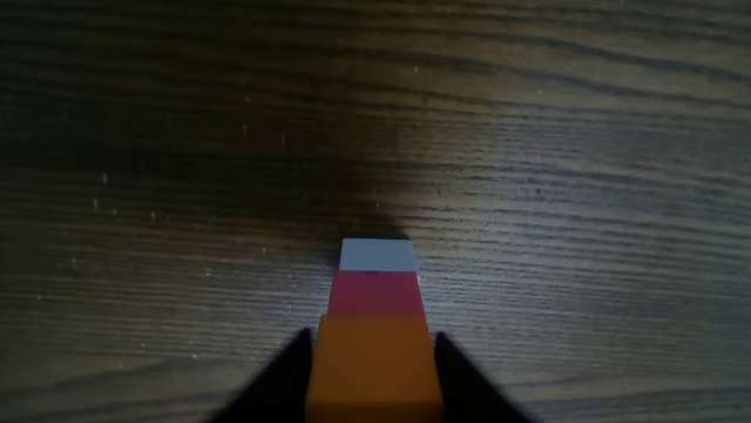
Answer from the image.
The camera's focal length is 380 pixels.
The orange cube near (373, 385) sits 2.7 centimeters from the gripper's fingertips.
